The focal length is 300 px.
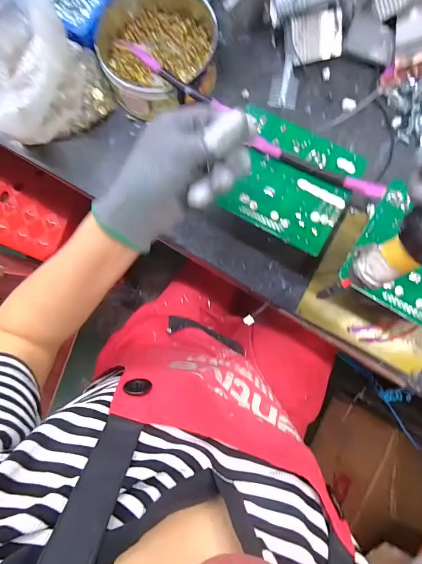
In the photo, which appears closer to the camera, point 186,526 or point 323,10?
point 186,526

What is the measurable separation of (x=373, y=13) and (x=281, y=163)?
9.74 inches

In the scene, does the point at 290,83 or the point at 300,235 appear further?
the point at 290,83

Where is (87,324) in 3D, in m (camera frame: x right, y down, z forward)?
(-0.451, 0.155, 1.053)

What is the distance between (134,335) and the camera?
1.770 feet

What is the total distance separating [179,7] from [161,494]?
0.573 meters

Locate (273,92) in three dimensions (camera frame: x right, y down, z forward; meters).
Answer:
(0.075, -0.233, 0.379)

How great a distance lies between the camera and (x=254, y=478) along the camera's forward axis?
0.756 feet

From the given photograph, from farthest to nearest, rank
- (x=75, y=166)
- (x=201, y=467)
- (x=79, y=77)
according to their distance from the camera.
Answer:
(x=75, y=166) → (x=79, y=77) → (x=201, y=467)

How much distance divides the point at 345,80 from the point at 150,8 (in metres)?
0.290

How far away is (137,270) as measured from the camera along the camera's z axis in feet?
3.588

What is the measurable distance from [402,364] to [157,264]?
2.836 ft

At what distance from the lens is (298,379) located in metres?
0.524

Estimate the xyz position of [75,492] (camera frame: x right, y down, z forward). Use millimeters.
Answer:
(-82, 126, 174)

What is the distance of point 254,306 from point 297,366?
13.2cm

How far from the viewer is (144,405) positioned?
239 millimetres

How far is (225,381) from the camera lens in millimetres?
325

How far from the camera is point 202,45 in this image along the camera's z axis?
0.411 metres

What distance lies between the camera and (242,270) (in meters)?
0.411

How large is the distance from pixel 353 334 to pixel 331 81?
341mm

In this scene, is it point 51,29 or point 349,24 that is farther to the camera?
point 349,24

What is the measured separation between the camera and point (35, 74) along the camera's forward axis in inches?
12.64

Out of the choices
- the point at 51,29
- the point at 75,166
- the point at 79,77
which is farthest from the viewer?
the point at 75,166
